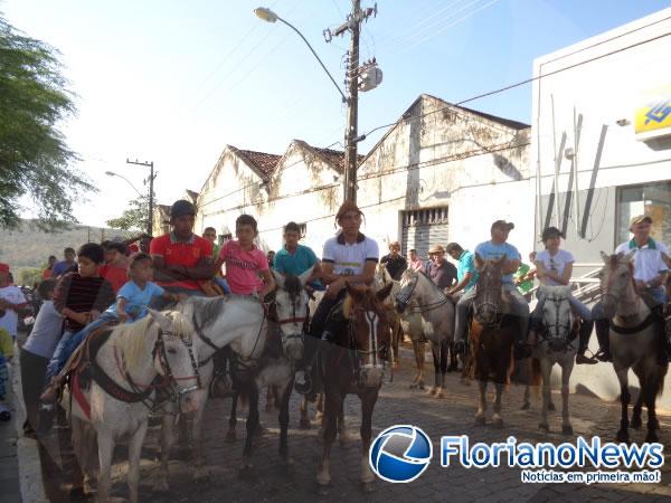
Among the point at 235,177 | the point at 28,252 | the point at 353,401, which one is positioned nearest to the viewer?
the point at 353,401

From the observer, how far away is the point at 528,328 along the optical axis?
5594mm

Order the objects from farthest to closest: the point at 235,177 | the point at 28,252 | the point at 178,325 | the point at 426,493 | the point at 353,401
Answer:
the point at 28,252
the point at 235,177
the point at 353,401
the point at 426,493
the point at 178,325

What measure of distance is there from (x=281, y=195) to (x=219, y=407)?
8.81m

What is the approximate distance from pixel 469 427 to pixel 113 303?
4131 mm

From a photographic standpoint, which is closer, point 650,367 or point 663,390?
point 650,367

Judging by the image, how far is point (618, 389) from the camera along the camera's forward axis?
689cm

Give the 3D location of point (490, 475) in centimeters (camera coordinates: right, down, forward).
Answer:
(136, 197, 407)

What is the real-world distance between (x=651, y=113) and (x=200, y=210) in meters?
14.0

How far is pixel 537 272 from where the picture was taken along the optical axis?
6.05m

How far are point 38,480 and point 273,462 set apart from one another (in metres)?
2.06

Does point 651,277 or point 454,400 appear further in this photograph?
point 454,400

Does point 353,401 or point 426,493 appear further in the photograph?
point 353,401

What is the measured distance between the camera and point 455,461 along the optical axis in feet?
14.5

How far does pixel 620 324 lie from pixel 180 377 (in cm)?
451

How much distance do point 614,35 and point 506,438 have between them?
17.3 feet

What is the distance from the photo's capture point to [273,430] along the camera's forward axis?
17.2 feet

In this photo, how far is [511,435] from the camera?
5188mm

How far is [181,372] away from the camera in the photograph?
10.2ft

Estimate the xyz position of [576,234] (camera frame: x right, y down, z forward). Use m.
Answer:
(3.99, -0.29, 7.66)

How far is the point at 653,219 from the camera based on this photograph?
18.3ft

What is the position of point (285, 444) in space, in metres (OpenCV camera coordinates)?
(-0.45, 1.74, 4.18)

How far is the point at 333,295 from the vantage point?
430 centimetres
